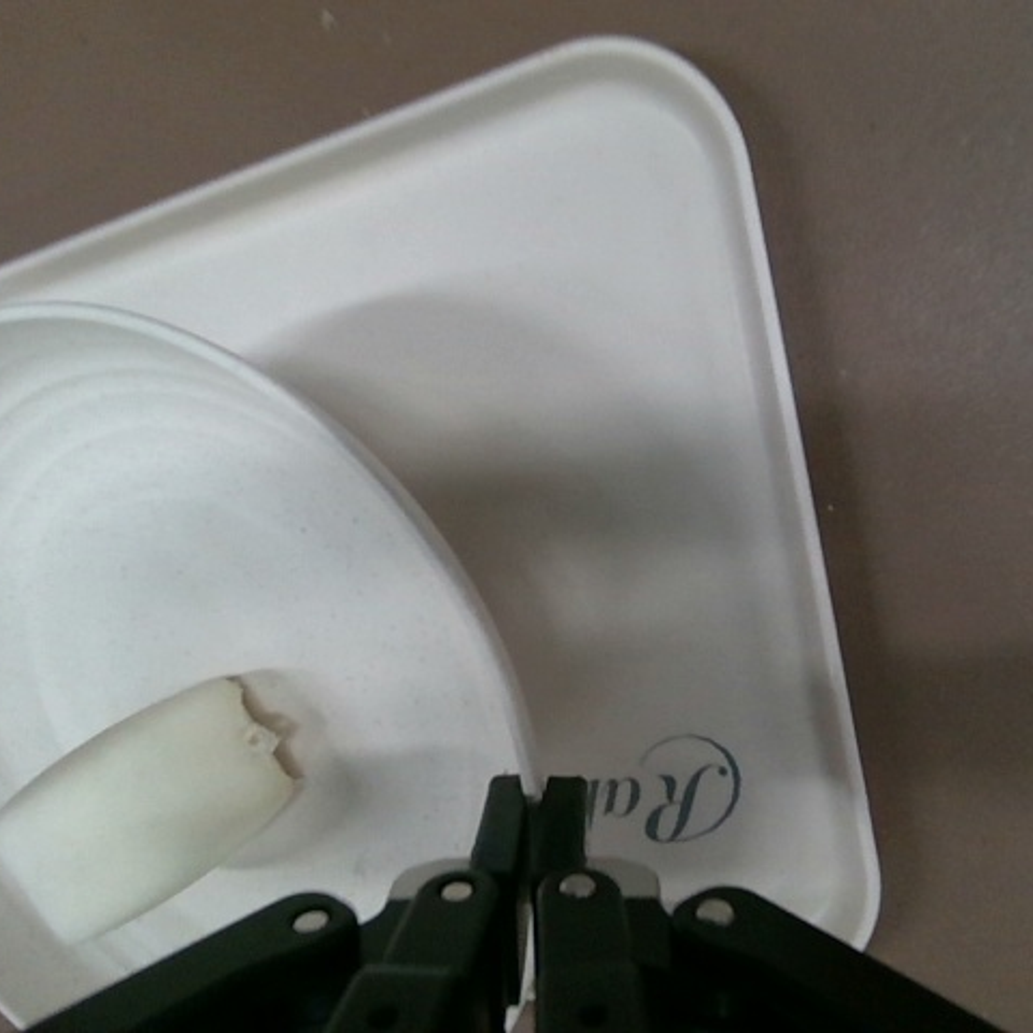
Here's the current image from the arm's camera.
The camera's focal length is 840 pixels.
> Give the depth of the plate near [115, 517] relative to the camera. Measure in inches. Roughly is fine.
7 in
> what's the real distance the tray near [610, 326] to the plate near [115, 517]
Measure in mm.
119 mm
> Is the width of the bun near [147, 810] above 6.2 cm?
no
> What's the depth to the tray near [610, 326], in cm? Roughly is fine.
19 cm
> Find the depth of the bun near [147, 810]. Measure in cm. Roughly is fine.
17 cm
